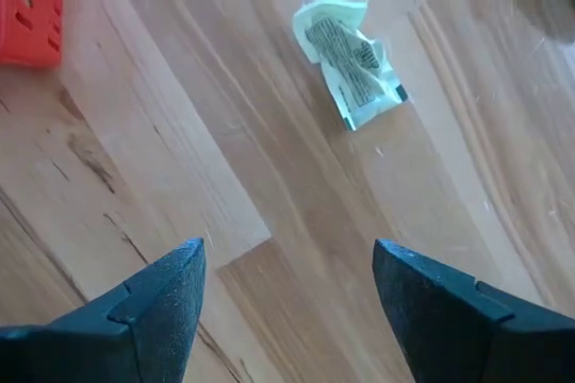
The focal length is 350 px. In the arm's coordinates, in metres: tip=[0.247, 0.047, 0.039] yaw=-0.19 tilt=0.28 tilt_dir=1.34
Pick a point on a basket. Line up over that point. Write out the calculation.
Basket: at (25, 26)
Spot straight below the gripper: (281, 223)
Error right in the image ~ -0.091 m
Error up in the image ~ 0.075 m
Image right, in the arm's axes = (cos(yaw), sin(yaw)) = (cos(-0.19), sin(-0.19)) = (0.982, -0.189)
Image up, in the arm's axes = (-sin(yaw), cos(yaw)) = (0.189, 0.982)
Move = error right * image right + error up * image up = -0.091 * (0.982, -0.189) + 0.075 * (0.189, 0.982) = (-0.075, 0.091) m
New position = tip + move = (0.247, 0.047) + (-0.075, 0.091) = (0.172, 0.138) m
Distance to move = sqrt((-0.075)**2 + 0.091**2) = 0.118 m
Already lined up (within 0.02 m)? 0.118 >= 0.02, so no
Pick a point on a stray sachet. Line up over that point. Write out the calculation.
Stray sachet: at (360, 78)
Spot straight below the gripper: (281, 223)
Error right in the image ~ 0.035 m
Error up in the image ~ 0.067 m
Image right, in the arm's axes = (cos(yaw), sin(yaw)) = (cos(-0.19), sin(-0.19)) = (0.982, -0.189)
Image up, in the arm's axes = (-sin(yaw), cos(yaw)) = (0.189, 0.982)
Move = error right * image right + error up * image up = 0.035 * (0.982, -0.189) + 0.067 * (0.189, 0.982) = (0.047, 0.059) m
New position = tip + move = (0.247, 0.047) + (0.047, 0.059) = (0.294, 0.106) m
Distance to move = sqrt(0.047**2 + 0.059**2) = 0.075 m
Already lined up (within 0.02 m)? 0.075 >= 0.02, so no
